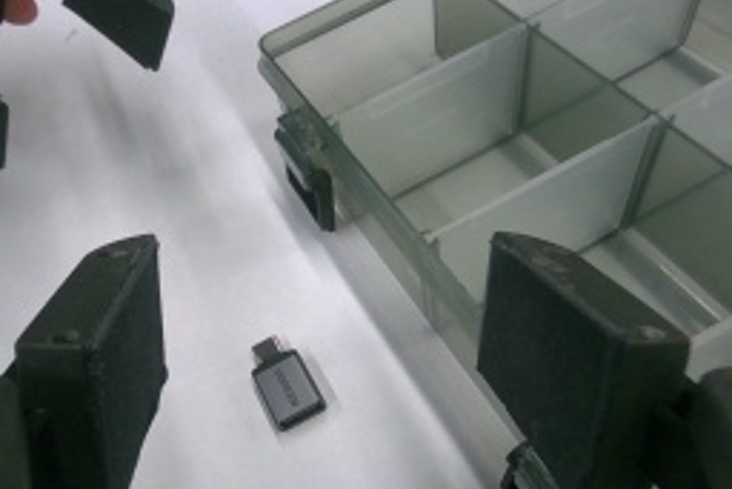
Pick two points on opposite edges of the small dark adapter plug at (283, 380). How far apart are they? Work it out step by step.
Physical size: about 1.3 cm
Endpoints: (261, 393), (304, 369)
Size in the image = sqrt((304 - 261)^2 + (393 - 369)^2) = 49 px
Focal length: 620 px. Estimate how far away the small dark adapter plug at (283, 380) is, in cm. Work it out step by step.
Distance = focal length * physical size / size in the image = 620 * 1.3 / 49 = 16.4 cm
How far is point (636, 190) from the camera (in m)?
0.160
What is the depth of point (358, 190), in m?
0.162
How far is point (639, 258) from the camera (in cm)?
16.9
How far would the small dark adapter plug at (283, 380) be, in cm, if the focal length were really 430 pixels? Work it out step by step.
Distance = focal length * physical size / size in the image = 430 * 1.3 / 49 = 11.4 cm
